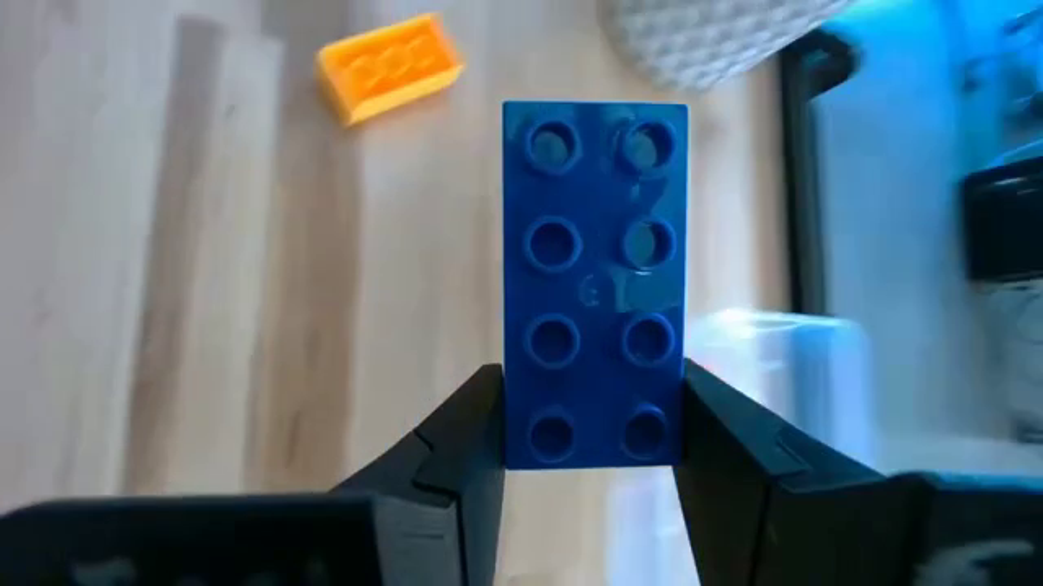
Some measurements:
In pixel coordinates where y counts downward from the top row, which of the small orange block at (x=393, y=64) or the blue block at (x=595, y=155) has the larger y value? the blue block
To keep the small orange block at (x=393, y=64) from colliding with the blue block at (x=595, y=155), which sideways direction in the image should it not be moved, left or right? right
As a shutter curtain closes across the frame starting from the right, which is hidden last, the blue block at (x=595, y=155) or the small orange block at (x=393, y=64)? the small orange block
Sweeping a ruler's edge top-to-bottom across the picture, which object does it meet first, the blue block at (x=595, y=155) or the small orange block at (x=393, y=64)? the small orange block
